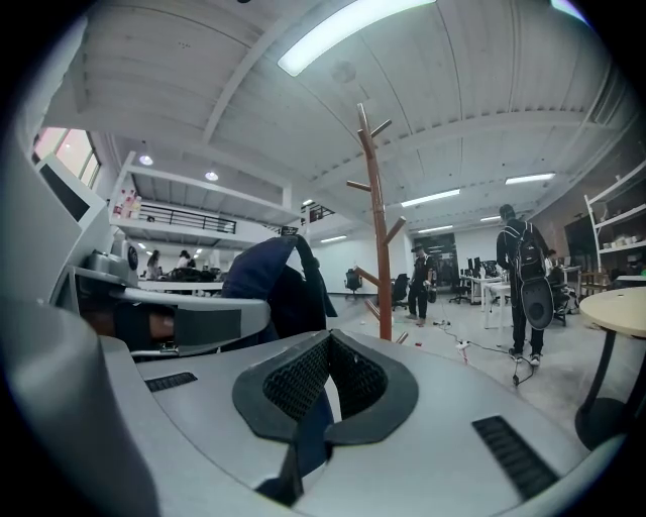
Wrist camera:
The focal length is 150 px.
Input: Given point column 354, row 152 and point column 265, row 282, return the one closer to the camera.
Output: Point column 265, row 282.
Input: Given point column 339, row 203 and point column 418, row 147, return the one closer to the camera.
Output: Point column 418, row 147.
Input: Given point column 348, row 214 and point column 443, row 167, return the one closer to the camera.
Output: Point column 443, row 167.
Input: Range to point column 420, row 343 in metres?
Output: 1.83m.
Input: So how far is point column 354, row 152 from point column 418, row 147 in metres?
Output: 0.93m.
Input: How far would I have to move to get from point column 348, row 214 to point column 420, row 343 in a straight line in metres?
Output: 3.17m.
